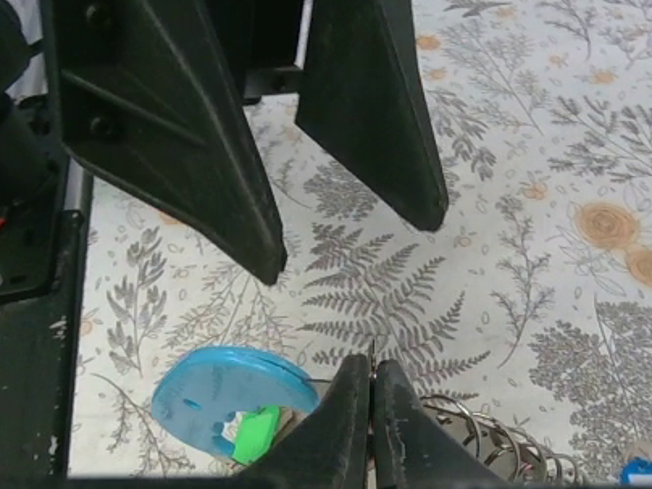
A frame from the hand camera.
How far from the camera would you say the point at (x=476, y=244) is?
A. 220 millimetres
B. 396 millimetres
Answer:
B. 396 millimetres
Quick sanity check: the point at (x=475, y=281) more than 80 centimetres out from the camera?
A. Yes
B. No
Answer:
B. No
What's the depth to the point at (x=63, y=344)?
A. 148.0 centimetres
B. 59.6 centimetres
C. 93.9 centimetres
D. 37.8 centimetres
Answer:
D. 37.8 centimetres
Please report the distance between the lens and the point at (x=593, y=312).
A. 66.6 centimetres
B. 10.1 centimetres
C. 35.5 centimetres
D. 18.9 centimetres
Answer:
C. 35.5 centimetres
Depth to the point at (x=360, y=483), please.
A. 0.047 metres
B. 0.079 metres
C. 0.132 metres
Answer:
B. 0.079 metres
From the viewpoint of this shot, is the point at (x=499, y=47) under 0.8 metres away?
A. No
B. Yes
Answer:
B. Yes
